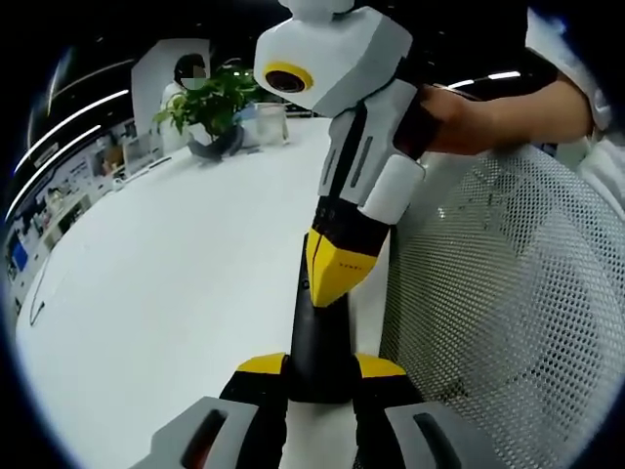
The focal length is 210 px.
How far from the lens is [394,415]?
0.179 ft

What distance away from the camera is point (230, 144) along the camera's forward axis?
0.508 m

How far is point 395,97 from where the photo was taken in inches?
2.68

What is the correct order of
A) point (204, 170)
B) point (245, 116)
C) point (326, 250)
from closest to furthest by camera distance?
point (326, 250) < point (204, 170) < point (245, 116)

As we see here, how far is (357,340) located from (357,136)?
132mm

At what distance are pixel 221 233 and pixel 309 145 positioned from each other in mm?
435

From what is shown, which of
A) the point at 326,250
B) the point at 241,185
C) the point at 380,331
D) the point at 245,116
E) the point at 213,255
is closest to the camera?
the point at 326,250

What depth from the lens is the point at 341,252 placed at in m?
0.099

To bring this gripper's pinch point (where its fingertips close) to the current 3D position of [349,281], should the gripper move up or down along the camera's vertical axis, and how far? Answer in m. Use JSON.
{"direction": "up", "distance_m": 0.033}

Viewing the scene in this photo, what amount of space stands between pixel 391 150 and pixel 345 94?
47 mm

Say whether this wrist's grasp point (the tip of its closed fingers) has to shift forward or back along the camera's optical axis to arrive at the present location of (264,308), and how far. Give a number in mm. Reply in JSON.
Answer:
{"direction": "forward", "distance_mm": 35}

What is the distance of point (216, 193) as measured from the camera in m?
0.323

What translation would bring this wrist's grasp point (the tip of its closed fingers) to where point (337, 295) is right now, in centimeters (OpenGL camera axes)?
(1.1, 2.4, 0.5)

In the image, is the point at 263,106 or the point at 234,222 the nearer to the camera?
the point at 234,222

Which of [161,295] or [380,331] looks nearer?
[380,331]

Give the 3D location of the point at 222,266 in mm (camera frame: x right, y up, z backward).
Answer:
(-104, -16, -195)

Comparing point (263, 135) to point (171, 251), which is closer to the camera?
point (171, 251)

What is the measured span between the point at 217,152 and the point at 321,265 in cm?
53.3

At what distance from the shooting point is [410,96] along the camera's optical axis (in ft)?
0.219

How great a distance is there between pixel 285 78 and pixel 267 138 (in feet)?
1.787

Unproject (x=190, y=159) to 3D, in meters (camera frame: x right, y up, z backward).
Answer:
(-0.461, 0.315, -0.562)

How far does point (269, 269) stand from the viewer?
0.191m

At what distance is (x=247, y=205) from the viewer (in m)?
0.284

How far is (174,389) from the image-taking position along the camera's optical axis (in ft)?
0.319

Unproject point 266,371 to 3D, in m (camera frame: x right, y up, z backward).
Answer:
(-0.029, -0.062, -0.090)

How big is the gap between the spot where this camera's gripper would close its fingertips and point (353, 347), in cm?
2.9

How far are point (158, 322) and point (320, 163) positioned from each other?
15.81 inches
